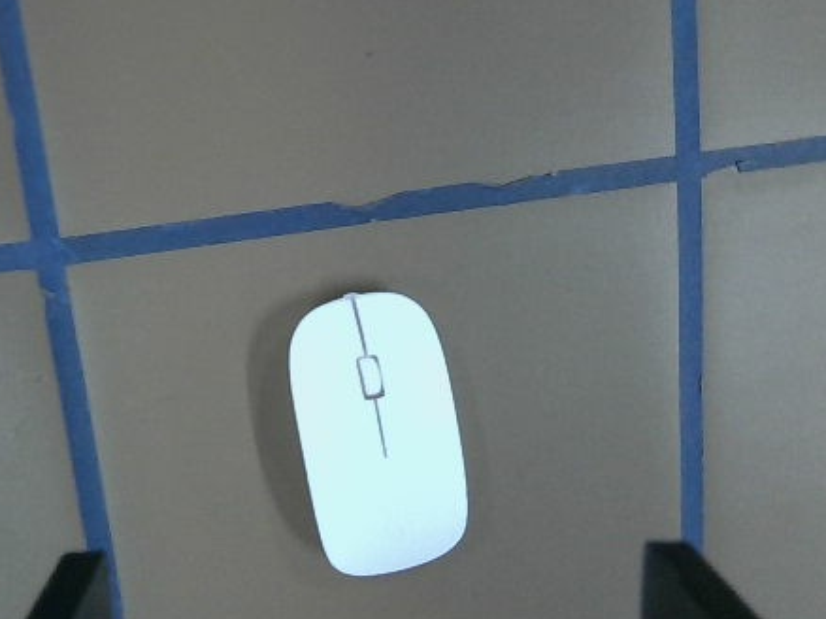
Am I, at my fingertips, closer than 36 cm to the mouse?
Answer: yes
